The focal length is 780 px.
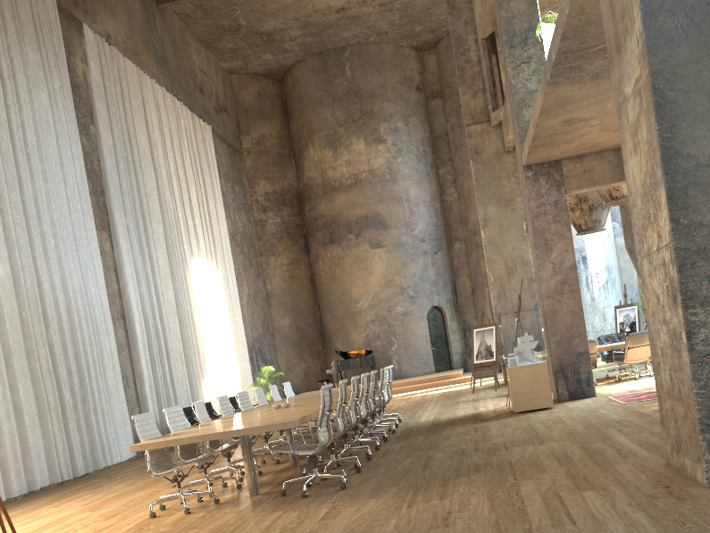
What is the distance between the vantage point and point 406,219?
27.1m

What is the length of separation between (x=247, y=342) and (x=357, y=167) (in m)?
7.24

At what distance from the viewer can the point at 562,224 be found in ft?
42.1

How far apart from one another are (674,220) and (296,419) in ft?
12.0

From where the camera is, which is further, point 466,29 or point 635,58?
point 466,29

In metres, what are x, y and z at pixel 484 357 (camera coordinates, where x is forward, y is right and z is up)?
(18.01, 2.99, -2.09)

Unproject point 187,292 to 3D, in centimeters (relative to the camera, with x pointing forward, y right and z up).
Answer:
(1927, -405, -64)

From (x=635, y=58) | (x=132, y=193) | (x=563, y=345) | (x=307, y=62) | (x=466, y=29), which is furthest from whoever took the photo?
(x=307, y=62)

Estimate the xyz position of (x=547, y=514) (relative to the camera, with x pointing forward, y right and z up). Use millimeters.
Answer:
(4961, 1271, -1618)

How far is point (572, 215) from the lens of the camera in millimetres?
21859

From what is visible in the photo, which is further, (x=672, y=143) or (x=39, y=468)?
(x=39, y=468)

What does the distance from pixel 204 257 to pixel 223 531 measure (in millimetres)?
15410

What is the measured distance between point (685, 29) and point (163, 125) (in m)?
16.4

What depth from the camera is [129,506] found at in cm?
851

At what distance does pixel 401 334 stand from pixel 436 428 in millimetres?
15001

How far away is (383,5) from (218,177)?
23.6ft

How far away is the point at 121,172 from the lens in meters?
16.8

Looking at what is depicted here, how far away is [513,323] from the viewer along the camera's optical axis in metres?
49.1

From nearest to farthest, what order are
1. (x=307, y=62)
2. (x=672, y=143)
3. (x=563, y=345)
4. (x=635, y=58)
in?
(x=672, y=143)
(x=635, y=58)
(x=563, y=345)
(x=307, y=62)

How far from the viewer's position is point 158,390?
16246 millimetres

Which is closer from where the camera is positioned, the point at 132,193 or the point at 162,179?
the point at 132,193

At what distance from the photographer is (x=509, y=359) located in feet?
79.4

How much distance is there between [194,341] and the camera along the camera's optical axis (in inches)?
745
